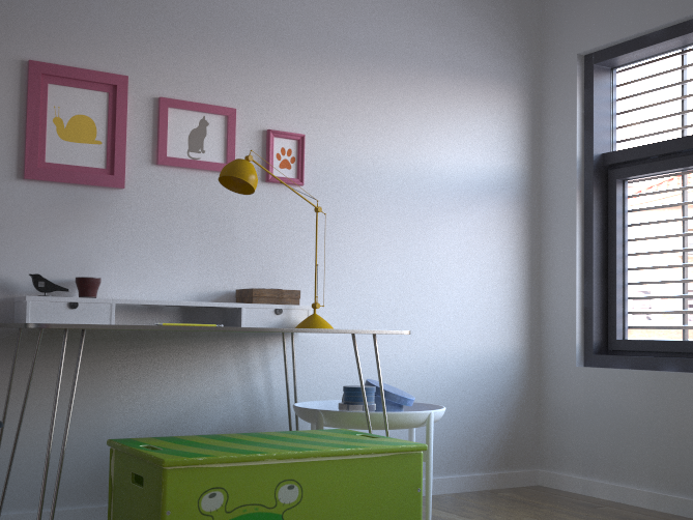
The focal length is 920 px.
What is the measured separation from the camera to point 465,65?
447 centimetres

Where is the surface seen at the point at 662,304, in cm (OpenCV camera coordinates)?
(145, 20, 419)

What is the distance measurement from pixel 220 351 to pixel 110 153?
0.89m

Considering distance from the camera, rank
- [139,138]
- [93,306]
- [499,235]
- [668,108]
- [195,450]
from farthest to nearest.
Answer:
[499,235] → [668,108] → [139,138] → [93,306] → [195,450]

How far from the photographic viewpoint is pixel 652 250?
14.0 ft

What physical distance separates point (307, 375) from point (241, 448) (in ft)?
4.61

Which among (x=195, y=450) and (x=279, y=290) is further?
(x=279, y=290)

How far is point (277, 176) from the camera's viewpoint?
3.89 m

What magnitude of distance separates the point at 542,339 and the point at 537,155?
0.93 metres

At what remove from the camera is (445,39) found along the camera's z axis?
4.42 metres

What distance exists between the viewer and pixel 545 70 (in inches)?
185

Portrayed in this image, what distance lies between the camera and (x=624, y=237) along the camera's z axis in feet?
14.5

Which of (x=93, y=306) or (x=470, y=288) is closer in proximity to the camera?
(x=93, y=306)

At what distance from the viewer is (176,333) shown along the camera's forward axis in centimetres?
363

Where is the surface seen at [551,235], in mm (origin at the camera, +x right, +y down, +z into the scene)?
(1028, -122, 4592)

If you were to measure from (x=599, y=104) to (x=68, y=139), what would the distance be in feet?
8.27

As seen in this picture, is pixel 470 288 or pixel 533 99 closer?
pixel 470 288

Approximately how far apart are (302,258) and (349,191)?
39cm

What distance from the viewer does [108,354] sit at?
349cm

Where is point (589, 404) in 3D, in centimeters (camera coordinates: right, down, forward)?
(115, 68, 430)

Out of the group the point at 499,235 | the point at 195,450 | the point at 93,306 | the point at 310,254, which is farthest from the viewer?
the point at 499,235

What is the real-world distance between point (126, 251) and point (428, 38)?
1795 mm

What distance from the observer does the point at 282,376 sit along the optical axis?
12.7ft
